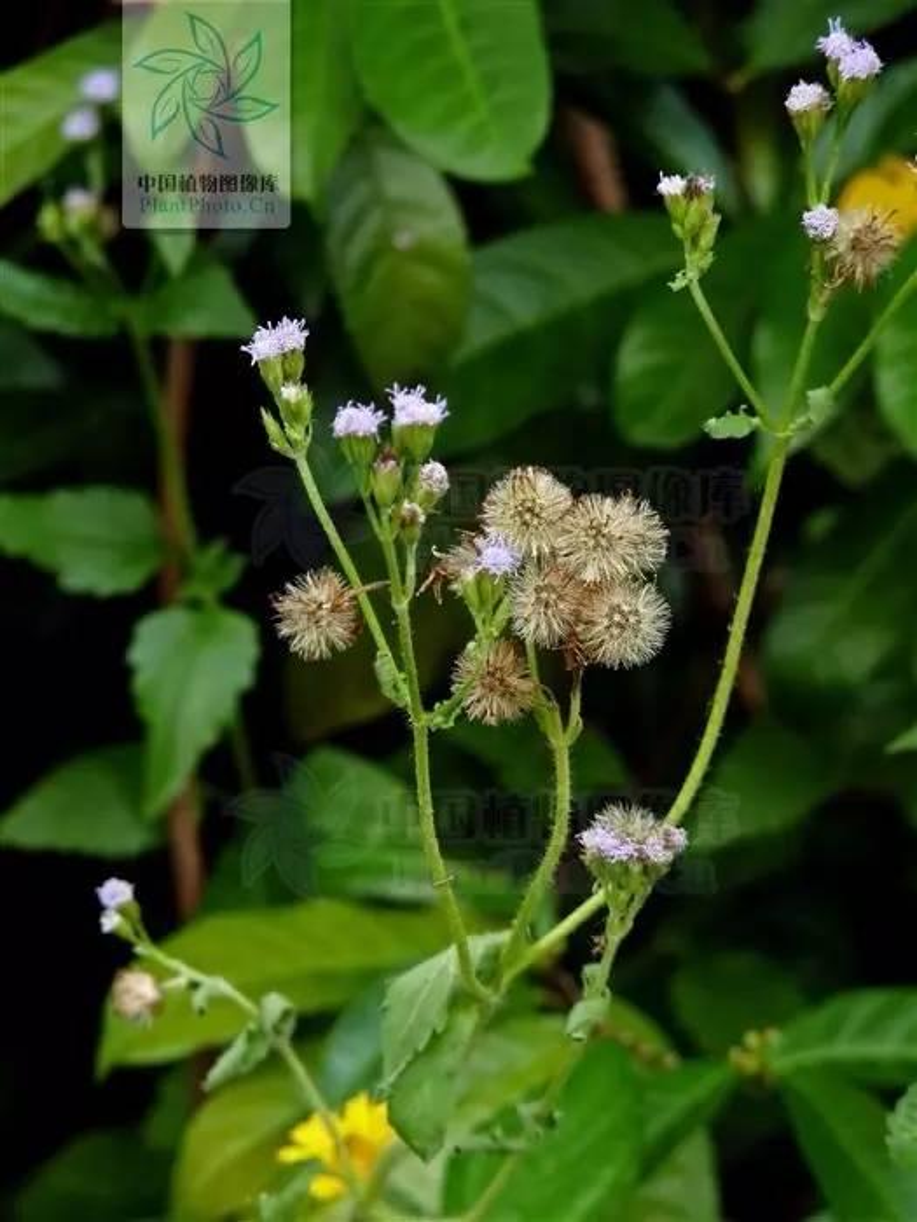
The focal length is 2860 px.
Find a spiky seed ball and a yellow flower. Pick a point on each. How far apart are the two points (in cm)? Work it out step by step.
Spiky seed ball: pixel (612, 538), depth ≈ 31.0 cm
Yellow flower: pixel (350, 1137), depth ≈ 38.4 cm
Offset in the image plane ≈ 8.5 cm
Depth offset = 38.4 - 31.0 = 7.4 cm
Distance = √(offset in the image plane² + depth offset²) = √(8.5² + 7.4²) = 11.3 cm
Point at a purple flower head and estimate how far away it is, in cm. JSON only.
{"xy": [631, 838], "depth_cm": 31.4}
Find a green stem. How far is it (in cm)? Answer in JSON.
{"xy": [736, 636], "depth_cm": 32.0}
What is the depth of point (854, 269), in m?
0.323
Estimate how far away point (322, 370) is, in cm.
51.2
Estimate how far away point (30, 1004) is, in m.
0.566
